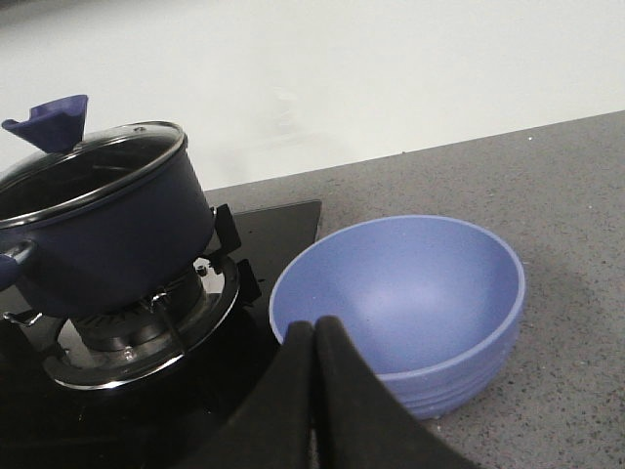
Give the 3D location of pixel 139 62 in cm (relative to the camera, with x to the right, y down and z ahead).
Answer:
(-21.7, -19.8, 58.9)

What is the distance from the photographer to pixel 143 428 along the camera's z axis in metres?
0.324

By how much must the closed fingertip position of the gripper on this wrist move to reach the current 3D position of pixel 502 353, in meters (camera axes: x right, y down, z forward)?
(0.092, 0.032, 0.122)

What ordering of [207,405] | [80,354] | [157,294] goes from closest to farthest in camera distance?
[207,405]
[157,294]
[80,354]

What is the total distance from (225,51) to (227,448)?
57.6 centimetres

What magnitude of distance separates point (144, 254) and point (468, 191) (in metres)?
0.327

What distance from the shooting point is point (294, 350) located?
9.5 cm

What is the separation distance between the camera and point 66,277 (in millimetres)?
326

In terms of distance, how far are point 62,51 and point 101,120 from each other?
9.1cm

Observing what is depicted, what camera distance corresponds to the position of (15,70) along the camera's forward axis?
59.9 cm

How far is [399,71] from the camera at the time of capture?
587 mm

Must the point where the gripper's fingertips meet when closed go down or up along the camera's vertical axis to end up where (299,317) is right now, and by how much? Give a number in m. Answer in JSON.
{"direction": "down", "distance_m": 0.029}

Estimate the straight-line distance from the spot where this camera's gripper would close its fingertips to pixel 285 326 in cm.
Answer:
17.7

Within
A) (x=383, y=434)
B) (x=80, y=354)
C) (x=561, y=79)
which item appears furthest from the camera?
(x=561, y=79)

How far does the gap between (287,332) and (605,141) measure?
0.533 meters

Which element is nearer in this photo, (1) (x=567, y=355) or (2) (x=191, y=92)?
(1) (x=567, y=355)

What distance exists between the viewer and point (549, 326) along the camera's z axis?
1.054ft

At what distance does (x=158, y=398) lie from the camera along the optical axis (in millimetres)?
343

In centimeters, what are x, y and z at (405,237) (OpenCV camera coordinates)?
(6.5, 1.0, 34.7)

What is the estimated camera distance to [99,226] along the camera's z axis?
315 millimetres

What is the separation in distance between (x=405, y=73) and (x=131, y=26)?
33.2cm

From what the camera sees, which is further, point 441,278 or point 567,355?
point 441,278

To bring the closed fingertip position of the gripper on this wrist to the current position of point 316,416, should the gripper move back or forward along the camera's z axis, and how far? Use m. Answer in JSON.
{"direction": "back", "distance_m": 0.024}

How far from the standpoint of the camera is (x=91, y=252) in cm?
32.1

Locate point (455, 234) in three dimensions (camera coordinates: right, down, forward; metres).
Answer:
(0.095, 0.007, 0.325)

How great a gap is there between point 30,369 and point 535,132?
58.1cm
